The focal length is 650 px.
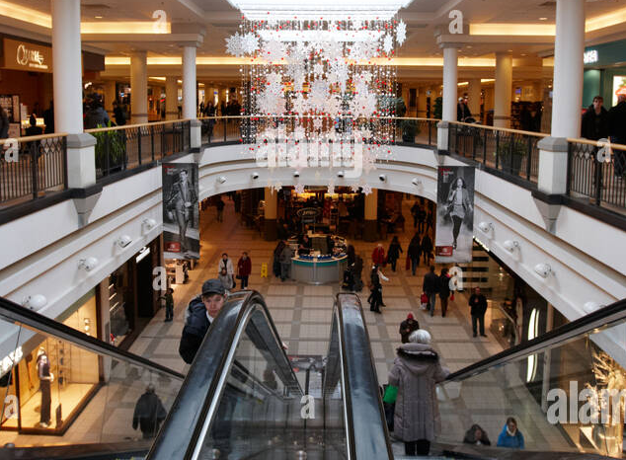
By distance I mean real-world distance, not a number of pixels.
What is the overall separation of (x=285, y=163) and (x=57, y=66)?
10230 millimetres

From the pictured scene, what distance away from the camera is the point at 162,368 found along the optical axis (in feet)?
17.7

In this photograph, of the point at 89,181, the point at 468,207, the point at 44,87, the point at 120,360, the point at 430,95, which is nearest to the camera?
the point at 120,360

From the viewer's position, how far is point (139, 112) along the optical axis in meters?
22.3

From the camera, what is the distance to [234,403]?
3.76m

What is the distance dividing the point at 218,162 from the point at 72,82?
1030 centimetres

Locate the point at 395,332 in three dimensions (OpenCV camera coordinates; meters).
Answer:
(1.94, 2.37, 15.46)

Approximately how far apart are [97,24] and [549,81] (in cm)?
1954

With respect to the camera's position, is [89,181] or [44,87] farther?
[44,87]

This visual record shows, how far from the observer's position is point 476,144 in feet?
50.2

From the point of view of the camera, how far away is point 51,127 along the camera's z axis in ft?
57.3

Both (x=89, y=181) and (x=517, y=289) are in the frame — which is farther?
(x=517, y=289)

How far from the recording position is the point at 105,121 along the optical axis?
12989 mm

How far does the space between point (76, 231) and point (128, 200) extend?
231cm

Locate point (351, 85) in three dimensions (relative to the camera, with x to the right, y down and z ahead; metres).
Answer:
(0.90, -3.44, 15.27)

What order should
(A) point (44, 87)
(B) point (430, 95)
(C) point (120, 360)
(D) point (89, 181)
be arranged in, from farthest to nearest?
(B) point (430, 95), (A) point (44, 87), (D) point (89, 181), (C) point (120, 360)

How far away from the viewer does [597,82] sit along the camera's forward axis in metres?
19.0

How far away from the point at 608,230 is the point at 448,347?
697cm

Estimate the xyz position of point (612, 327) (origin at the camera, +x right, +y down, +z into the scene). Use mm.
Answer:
(1818, 583, 4003)

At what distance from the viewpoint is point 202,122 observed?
2018 cm

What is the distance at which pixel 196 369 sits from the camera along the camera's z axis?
270 centimetres

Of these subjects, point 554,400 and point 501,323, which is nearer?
point 554,400

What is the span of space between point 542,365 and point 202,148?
1510 centimetres
